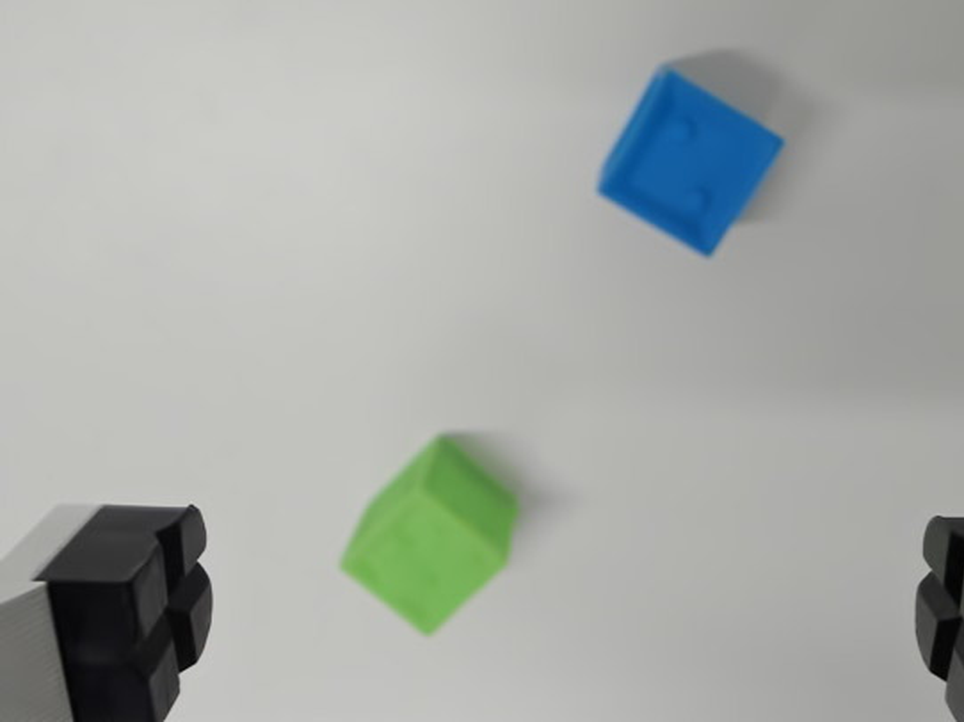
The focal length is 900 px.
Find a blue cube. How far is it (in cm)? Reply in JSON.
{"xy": [690, 160], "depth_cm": 35.3}
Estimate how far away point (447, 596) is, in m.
0.406
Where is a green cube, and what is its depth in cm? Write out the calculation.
Position in the image: (431, 534)
Edges: (377, 597), (492, 475)
Span in the image = √((492 − 377)² + (597 − 475)²) = 168 px
True span ≈ 7.6 cm
Depth = focal length × true span ÷ span in the image = 900 × 7.6 ÷ 168 = 40.7 cm
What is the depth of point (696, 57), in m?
0.389
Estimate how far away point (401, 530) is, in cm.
39.9
